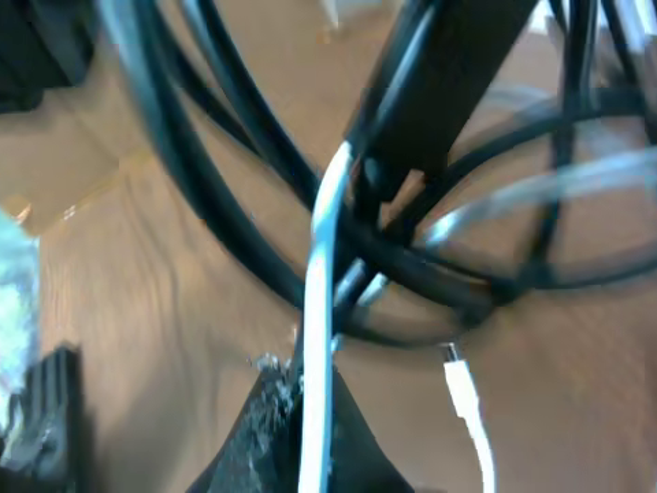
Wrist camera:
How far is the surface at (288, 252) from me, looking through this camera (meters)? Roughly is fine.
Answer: 0.50 m
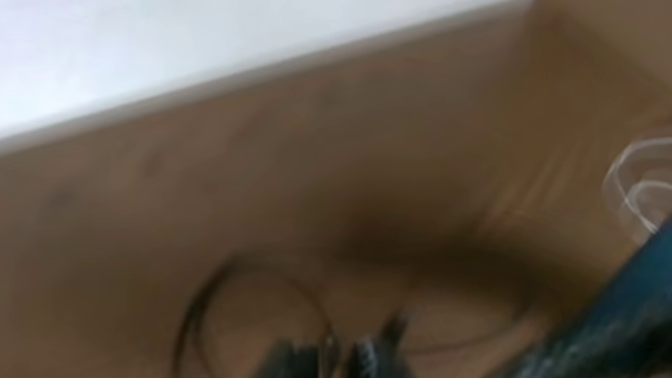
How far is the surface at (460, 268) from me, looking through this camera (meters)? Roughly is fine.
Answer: 0.53 m
